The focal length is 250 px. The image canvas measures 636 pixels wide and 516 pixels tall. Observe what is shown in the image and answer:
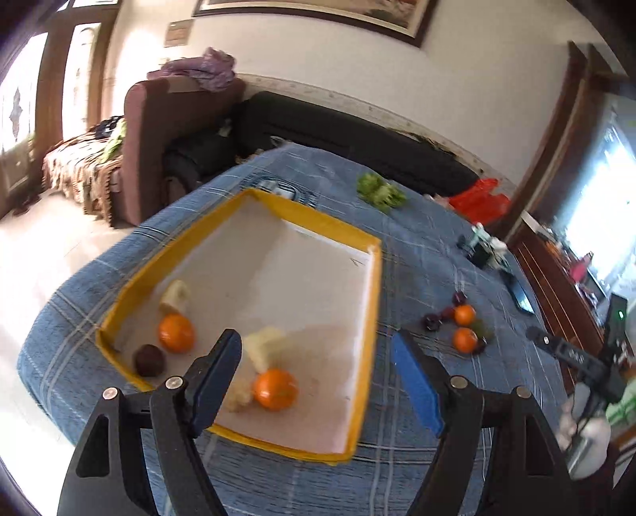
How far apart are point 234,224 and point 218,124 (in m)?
1.457

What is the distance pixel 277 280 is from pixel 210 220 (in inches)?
4.73

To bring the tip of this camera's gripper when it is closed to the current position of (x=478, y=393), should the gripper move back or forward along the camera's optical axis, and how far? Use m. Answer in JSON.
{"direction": "back", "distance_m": 0.071}

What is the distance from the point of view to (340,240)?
1.263 ft

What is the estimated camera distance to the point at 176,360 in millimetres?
181

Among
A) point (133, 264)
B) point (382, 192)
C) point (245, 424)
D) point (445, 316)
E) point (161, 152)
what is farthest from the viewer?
point (161, 152)

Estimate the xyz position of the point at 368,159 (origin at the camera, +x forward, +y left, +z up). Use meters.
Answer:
(1.456, -0.333, 0.697)

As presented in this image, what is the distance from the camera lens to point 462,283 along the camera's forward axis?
16.44 inches

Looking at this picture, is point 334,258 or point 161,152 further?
point 161,152

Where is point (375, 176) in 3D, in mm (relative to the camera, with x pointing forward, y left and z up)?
(619, -160, 245)

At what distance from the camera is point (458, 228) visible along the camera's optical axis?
64.9 centimetres

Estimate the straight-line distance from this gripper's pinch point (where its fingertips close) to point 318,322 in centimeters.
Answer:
14.2

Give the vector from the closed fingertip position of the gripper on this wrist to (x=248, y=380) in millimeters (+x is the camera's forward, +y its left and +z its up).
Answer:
(63, 60, -66)

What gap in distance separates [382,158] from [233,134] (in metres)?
1.029

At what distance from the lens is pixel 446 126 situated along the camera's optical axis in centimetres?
139.7

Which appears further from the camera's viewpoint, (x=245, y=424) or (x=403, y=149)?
(x=403, y=149)

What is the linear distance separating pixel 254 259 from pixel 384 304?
18.7 cm

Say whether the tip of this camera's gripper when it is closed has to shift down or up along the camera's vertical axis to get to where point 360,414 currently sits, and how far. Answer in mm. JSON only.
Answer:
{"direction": "down", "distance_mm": 80}

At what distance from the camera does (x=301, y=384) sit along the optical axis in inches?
8.18

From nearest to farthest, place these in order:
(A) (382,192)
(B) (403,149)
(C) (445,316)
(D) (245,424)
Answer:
1. (D) (245,424)
2. (C) (445,316)
3. (A) (382,192)
4. (B) (403,149)

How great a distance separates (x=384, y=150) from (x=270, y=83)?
1018 millimetres

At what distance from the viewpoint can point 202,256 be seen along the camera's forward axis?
0.281 metres

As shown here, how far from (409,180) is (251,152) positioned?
3.504 ft

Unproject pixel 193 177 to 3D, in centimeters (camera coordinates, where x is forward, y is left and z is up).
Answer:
(113.4, 66.5, 48.2)

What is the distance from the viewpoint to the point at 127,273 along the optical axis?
0.715ft

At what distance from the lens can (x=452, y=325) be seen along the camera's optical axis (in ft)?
1.104
